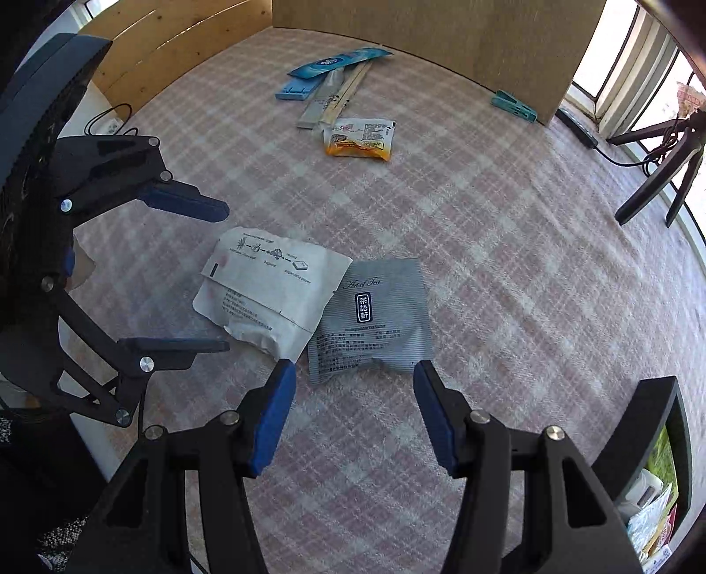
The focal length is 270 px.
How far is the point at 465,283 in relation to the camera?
6.47 inches

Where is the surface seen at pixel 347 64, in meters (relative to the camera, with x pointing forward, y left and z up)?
(0.228, 0.008, 0.261)

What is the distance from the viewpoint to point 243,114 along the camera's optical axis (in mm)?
231

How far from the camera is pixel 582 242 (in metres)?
0.163

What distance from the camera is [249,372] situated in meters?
0.160

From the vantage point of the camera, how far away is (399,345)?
15.3 cm

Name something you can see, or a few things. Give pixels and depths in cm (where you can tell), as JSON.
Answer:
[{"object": "black container", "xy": [657, 446]}, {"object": "grey tea packet", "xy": [375, 322], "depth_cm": 15.7}, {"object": "white pouch", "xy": [269, 287], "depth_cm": 15.4}]

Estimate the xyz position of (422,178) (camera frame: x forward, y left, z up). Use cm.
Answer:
(18.8, -5.2, 8.8)

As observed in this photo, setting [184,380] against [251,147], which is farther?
[251,147]

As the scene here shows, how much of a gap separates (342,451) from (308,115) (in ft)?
0.890

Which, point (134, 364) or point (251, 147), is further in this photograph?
point (251, 147)

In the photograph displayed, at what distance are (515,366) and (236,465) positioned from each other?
0.161 meters

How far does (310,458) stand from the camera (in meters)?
0.143

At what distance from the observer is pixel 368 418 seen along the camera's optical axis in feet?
0.483

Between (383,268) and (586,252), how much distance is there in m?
0.175

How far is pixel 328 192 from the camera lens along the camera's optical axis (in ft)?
0.624

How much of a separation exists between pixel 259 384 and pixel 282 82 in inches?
12.69

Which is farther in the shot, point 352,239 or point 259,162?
point 259,162
